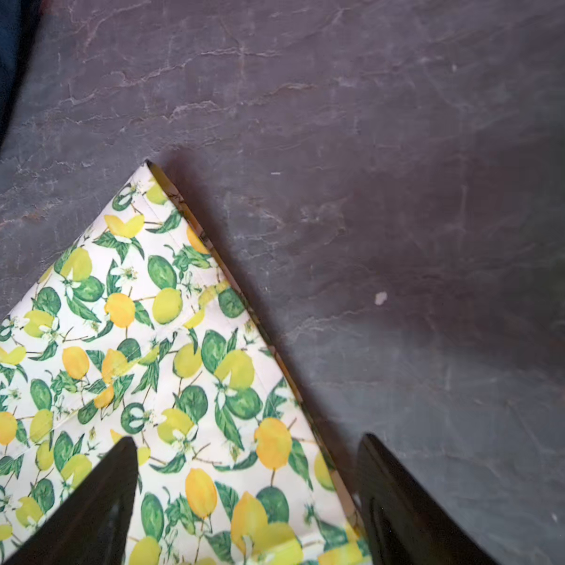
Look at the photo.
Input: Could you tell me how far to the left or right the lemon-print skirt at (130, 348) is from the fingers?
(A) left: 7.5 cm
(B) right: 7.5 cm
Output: A
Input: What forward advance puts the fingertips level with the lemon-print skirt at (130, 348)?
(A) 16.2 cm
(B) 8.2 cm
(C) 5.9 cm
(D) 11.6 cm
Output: D
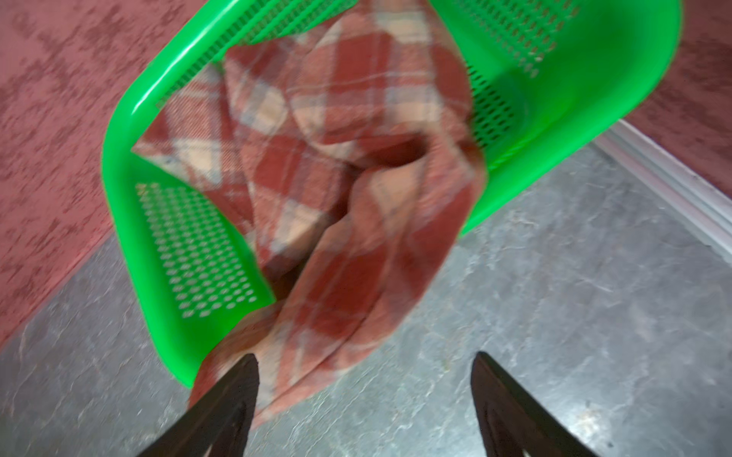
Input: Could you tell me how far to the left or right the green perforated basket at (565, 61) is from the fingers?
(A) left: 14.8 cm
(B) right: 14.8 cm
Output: B
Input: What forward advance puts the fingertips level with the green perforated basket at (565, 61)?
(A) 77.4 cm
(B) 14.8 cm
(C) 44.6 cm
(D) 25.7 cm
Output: B
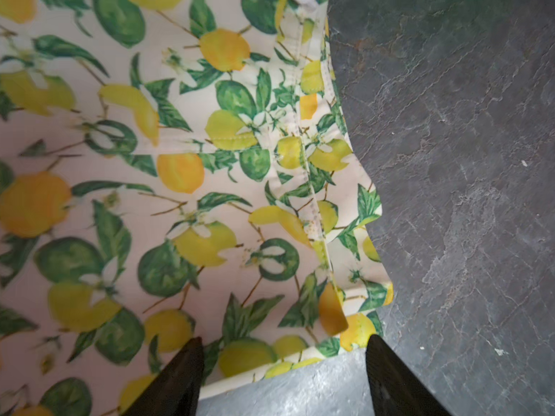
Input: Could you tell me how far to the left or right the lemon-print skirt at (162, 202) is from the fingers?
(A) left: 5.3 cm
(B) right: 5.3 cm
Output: A
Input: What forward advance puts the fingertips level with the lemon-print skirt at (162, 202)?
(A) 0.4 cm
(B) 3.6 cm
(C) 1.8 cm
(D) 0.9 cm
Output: B
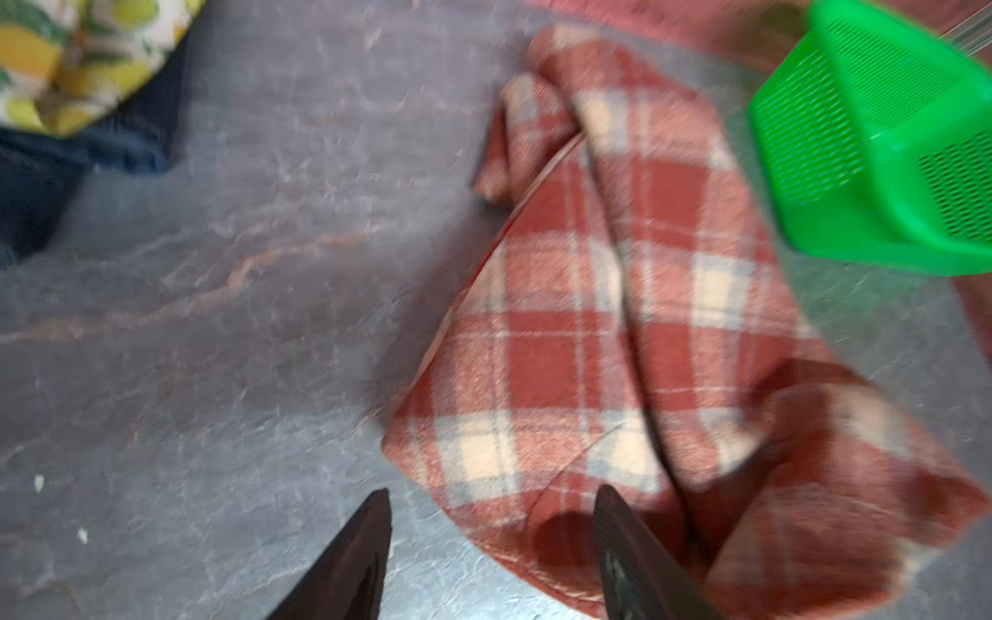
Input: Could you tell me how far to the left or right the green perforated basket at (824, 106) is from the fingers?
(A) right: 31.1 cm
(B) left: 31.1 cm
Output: A
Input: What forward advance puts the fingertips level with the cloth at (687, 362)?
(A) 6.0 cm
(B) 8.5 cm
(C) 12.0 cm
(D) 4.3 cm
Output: C
